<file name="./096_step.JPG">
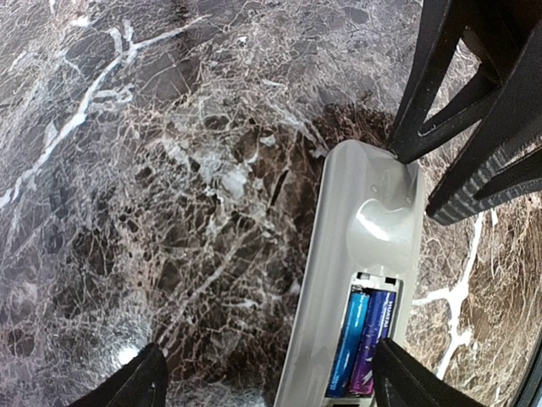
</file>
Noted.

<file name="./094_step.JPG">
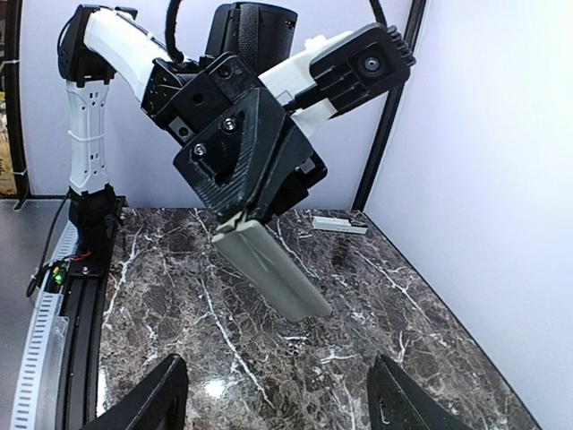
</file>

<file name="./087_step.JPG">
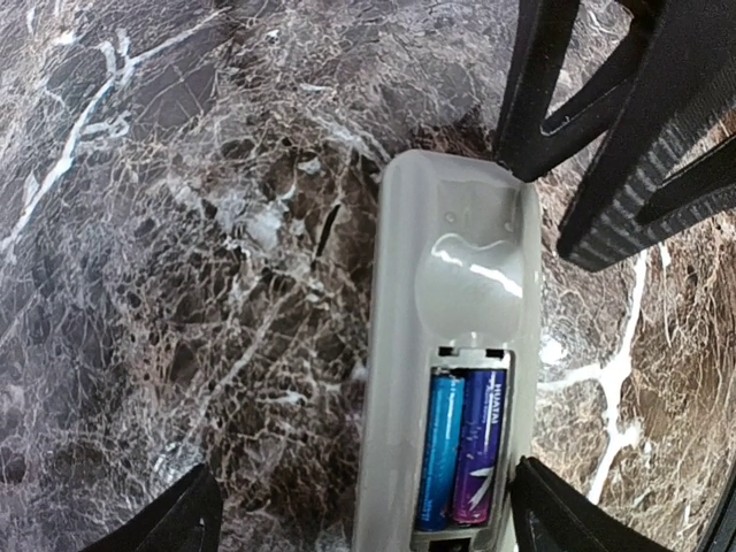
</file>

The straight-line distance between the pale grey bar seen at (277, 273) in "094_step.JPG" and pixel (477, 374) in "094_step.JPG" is 0.596 m.
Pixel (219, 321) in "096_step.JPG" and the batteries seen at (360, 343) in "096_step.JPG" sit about 0.057 m from each other.
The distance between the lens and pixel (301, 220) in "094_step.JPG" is 0.834 m.
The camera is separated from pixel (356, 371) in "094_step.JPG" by 0.447 m.
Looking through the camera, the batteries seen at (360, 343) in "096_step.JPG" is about 0.098 m away.
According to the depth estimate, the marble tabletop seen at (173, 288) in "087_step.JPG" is 0.111 m from the camera.
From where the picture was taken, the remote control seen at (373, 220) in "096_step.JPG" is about 0.105 m away.
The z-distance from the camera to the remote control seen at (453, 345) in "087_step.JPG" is 0.095 m.
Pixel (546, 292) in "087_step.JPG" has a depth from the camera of 0.122 m.
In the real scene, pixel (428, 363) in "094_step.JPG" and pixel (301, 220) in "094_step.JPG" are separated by 0.491 m, point to point.
